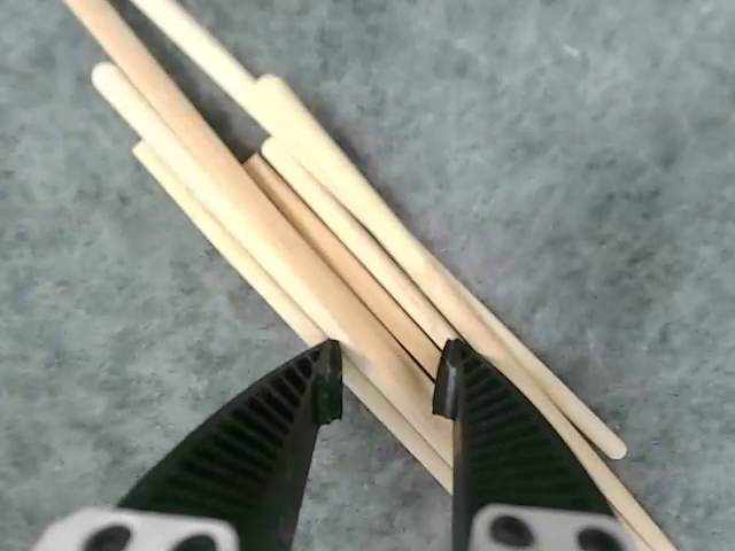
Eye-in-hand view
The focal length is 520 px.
What's the distance from my viewpoint to the point at (463, 326) in m? Answer: roughly 0.138 m
Could you check if the point at (434, 512) is closer to the camera than 0.1 m? Answer: no
The point at (49, 90) is how far from the camera in m? Answer: roughly 0.110 m
What distance separates the point at (655, 141) from the camera in m? Answer: roughly 0.124 m
What depth would a depth sensor at the camera report for the point at (650, 364) in m? Answer: roughly 0.153 m
